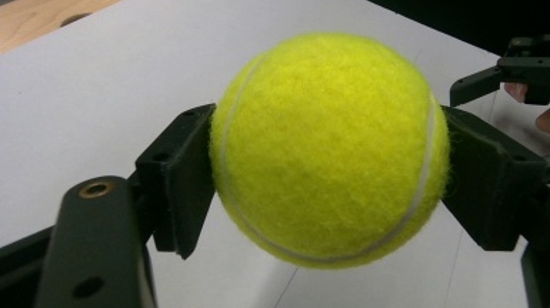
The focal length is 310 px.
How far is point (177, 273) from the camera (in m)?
0.181
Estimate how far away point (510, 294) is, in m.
0.210
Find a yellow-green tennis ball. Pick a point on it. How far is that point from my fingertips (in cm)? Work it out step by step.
Where the fingertips would meet: pixel (316, 139), depth ≈ 10.8 cm
Yellow-green tennis ball: pixel (329, 134), depth ≈ 7.6 cm
Ahead = object depth - fingertip depth = 7.6 - 10.8 = -3.2 cm
Right of the fingertips ≈ 0.2 cm
Down from the fingertips ≈ 0.0 cm
Distance = √(ahead² + right² + down²) = √((-3.2)² + 0.2² + 0.0²) = 3.2 cm
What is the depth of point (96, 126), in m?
0.233
